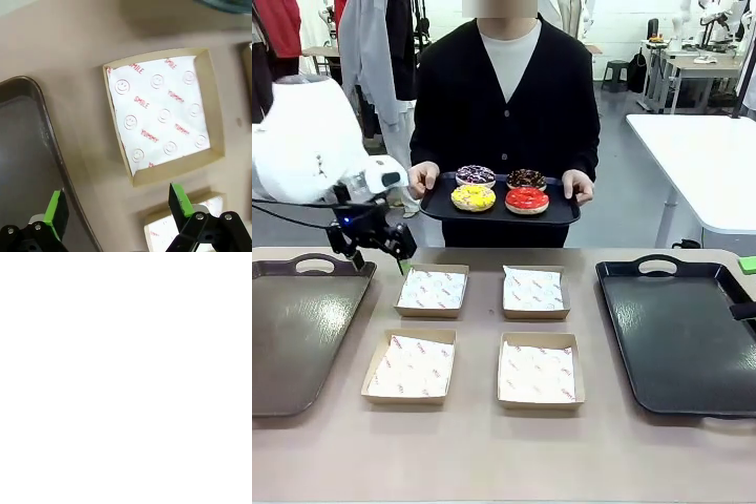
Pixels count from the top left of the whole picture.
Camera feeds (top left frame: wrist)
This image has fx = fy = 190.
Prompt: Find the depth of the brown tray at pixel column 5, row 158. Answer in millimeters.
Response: It's roughly 214 millimeters from the lens.

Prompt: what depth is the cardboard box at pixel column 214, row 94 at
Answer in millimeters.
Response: I'd estimate 216 millimeters.

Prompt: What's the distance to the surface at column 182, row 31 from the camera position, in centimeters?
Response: Close to 23 centimeters.

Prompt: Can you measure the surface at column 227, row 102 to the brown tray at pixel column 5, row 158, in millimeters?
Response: Close to 318 millimeters.

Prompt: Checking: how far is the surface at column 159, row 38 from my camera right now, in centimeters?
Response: Depth: 22 centimeters.

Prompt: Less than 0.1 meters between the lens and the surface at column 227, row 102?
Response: No.

